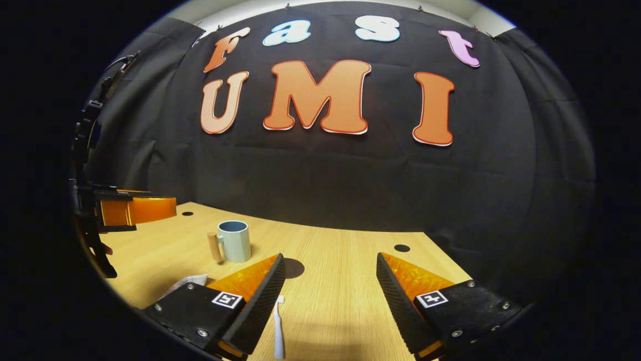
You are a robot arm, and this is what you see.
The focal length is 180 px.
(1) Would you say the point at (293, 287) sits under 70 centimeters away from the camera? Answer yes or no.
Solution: Yes
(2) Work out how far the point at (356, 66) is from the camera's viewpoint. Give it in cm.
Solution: 46.5 centimeters
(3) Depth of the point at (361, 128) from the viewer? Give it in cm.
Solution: 51.6 centimeters
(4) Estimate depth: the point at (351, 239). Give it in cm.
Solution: 54.3 centimeters
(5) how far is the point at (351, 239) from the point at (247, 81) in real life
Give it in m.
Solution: 0.769 meters
